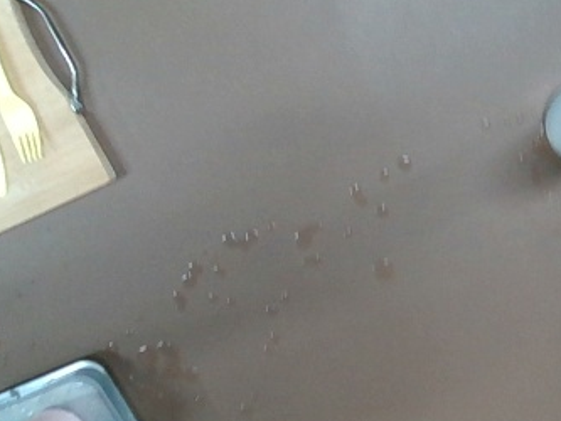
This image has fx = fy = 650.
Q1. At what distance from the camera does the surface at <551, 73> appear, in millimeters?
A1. 545 mm, roughly.

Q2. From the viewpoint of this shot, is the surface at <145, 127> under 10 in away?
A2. no

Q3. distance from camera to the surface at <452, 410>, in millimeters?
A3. About 637 mm.

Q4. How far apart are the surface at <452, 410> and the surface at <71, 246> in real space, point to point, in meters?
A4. Roughly 0.404 m in a straight line.

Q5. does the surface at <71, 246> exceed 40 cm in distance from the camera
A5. yes

